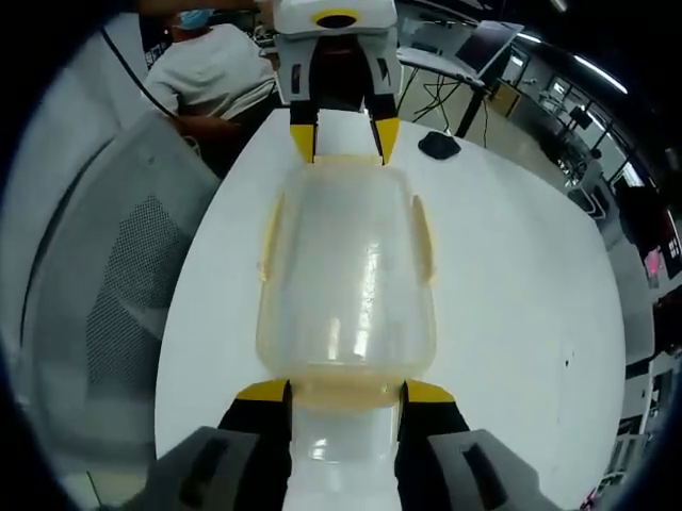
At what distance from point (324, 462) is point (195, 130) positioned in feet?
2.658

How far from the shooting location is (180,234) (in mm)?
255

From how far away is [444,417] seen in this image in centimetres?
6.5

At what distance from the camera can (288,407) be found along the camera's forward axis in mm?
81

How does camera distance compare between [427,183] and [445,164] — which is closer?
[427,183]

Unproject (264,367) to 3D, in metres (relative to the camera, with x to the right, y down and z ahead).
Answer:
(-0.075, 0.094, 0.194)

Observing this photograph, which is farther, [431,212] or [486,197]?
[486,197]

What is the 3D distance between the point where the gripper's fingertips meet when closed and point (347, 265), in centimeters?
9.3

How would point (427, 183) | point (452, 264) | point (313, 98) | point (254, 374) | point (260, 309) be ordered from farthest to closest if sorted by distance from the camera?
point (427, 183), point (452, 264), point (260, 309), point (254, 374), point (313, 98)

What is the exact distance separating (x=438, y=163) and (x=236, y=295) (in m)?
0.386

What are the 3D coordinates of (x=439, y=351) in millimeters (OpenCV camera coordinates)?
(104, 87, 214)

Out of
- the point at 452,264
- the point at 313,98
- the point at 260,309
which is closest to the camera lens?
the point at 313,98

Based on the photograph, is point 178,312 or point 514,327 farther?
point 514,327

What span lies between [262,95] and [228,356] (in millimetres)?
781

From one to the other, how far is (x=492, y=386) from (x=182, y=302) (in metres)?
0.378

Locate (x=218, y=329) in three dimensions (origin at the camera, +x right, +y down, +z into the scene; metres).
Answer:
(-0.129, 0.062, 0.204)

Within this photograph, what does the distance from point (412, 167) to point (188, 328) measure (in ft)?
1.294

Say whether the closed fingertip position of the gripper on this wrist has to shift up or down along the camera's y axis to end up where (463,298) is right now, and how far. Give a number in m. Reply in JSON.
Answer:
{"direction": "up", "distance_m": 0.021}

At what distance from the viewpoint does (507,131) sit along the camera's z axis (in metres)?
2.014

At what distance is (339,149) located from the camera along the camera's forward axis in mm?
335

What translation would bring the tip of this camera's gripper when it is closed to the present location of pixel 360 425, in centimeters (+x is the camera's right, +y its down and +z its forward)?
(0.6, 9.3, 5.0)

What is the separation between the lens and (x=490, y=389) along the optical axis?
0.643ft

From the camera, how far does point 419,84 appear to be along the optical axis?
171.0 cm

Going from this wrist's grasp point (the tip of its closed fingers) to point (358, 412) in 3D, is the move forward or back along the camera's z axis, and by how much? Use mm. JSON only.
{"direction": "forward", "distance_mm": 56}

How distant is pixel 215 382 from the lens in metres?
0.180

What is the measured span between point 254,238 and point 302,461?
25.1 centimetres

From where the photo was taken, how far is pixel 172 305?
0.207 metres
